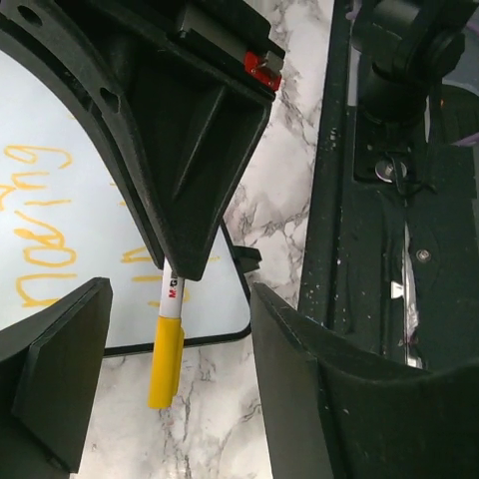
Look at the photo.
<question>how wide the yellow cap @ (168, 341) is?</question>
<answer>12 mm.</answer>
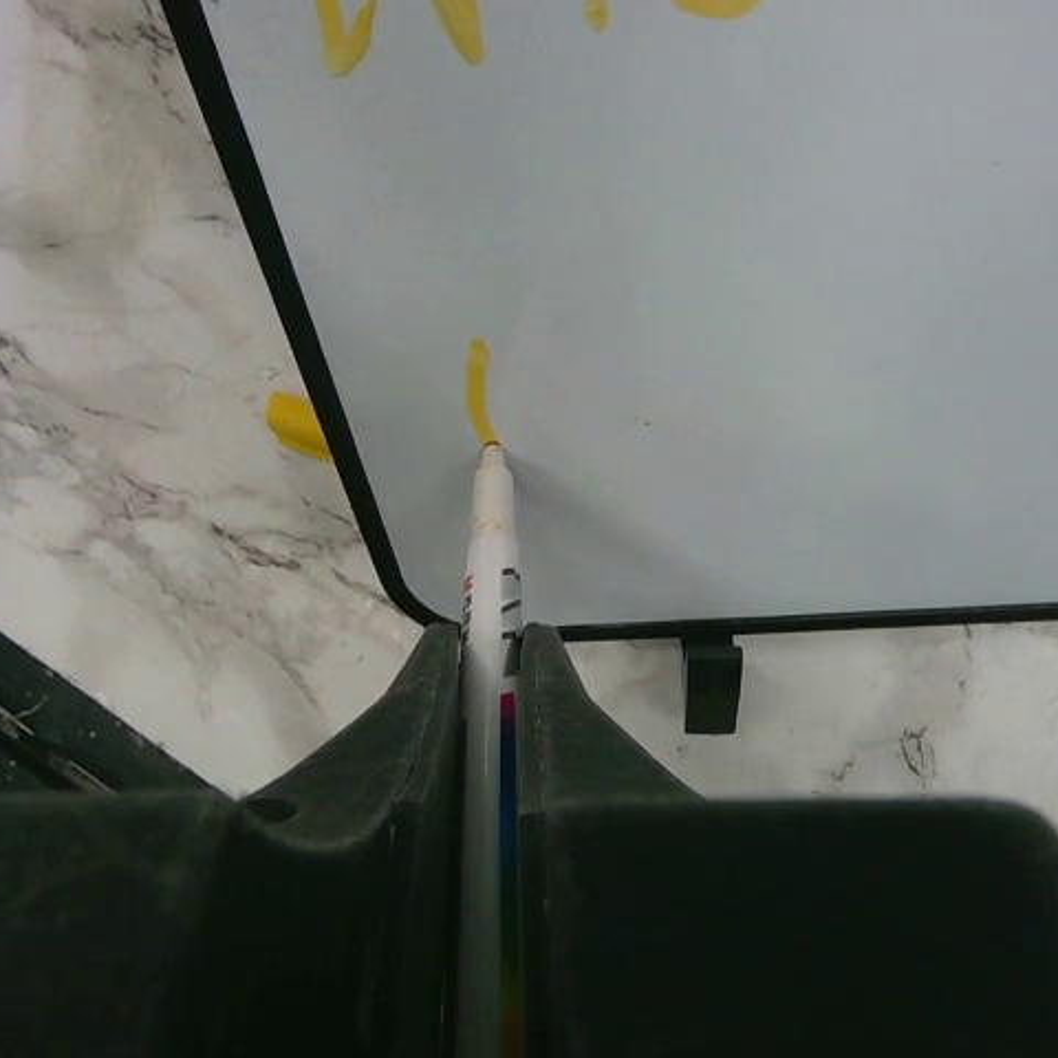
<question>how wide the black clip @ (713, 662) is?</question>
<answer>13 mm.</answer>
